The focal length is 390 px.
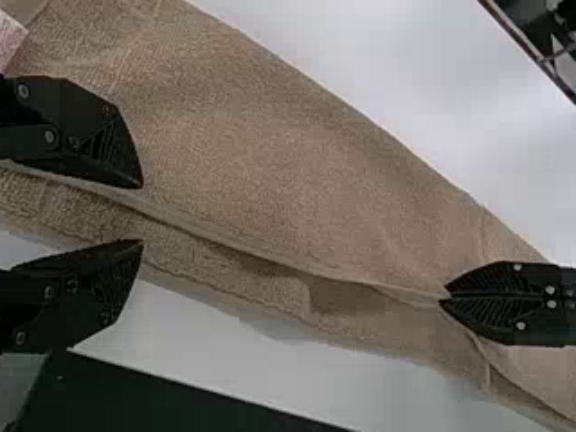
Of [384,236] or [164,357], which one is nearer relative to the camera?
[164,357]

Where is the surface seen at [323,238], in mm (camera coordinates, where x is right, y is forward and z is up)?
(24, 266, -15)

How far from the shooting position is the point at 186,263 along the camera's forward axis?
0.21m

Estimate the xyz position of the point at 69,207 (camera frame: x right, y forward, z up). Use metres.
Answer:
(-0.107, 0.187, 0.004)

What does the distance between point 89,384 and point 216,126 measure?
15.9 cm

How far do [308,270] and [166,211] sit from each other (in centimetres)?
9.6

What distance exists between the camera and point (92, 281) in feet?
0.48

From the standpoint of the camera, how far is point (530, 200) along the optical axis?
0.49 meters

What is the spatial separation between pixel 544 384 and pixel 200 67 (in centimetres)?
40.1

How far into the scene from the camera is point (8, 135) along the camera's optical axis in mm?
112

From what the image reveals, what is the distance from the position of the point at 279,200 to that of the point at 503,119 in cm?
39.8

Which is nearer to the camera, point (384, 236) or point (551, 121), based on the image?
point (384, 236)

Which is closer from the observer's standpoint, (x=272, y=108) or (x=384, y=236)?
(x=272, y=108)

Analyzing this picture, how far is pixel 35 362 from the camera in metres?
0.17

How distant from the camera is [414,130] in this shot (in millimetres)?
382

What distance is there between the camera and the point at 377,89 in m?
0.36

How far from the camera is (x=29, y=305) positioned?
4.72 inches

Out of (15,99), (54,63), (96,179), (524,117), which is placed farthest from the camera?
(524,117)

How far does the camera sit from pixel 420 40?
0.44 metres

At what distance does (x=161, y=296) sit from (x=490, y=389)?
29.0 cm

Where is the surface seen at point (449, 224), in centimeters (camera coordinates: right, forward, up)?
(14.5, 35.7, -0.7)

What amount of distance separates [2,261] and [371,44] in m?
0.35

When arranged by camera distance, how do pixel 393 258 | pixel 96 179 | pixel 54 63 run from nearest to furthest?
pixel 96 179 < pixel 54 63 < pixel 393 258
